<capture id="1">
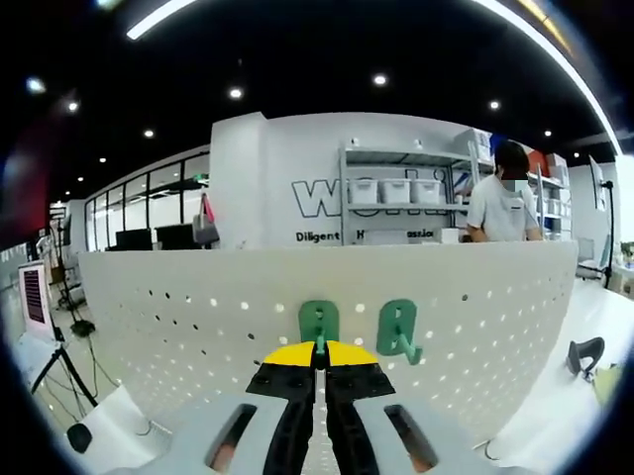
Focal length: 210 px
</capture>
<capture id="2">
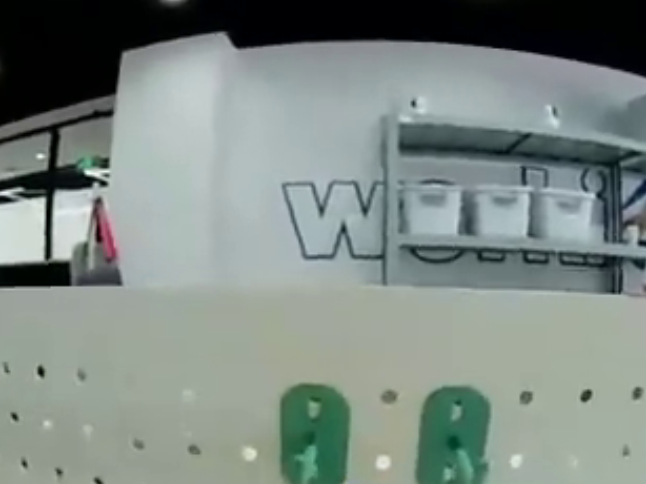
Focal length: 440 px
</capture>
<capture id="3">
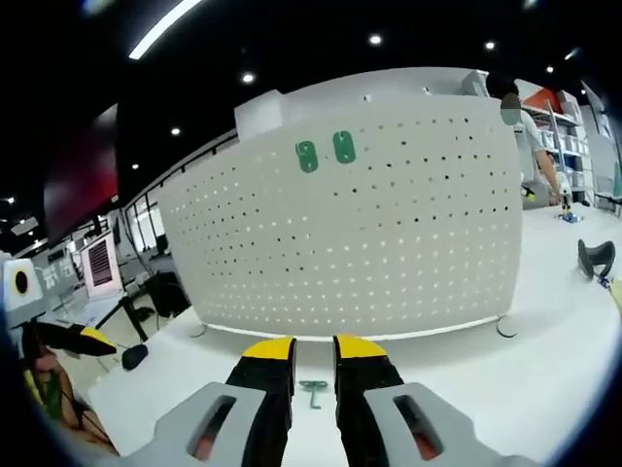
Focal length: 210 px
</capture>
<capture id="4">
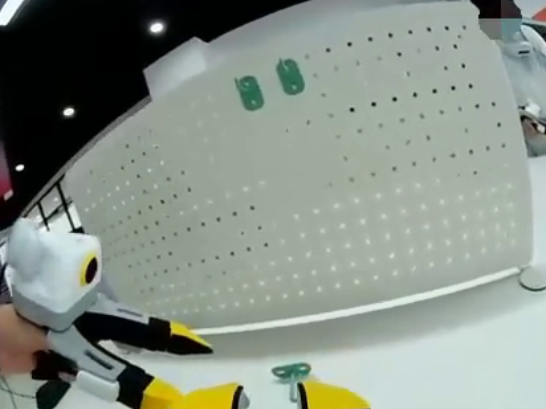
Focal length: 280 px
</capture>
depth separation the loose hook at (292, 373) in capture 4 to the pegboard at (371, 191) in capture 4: 50 mm
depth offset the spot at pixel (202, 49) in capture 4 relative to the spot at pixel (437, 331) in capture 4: 2290 mm
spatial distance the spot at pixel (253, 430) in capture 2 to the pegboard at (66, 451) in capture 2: 98 mm
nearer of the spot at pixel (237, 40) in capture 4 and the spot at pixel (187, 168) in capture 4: The spot at pixel (187, 168) in capture 4
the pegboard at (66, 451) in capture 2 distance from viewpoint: 166 mm
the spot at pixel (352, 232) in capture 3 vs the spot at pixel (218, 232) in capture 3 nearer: The spot at pixel (352, 232) in capture 3
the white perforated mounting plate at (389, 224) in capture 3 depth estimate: 264 mm
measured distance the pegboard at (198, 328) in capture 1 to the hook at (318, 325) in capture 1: 100 mm
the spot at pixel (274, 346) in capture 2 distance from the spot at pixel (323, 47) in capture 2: 2882 mm
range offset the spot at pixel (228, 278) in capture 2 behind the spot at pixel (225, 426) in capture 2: 2449 mm
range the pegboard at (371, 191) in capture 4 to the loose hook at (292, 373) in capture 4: 227 mm
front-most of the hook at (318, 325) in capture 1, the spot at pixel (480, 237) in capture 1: The hook at (318, 325) in capture 1
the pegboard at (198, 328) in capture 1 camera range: 139 mm
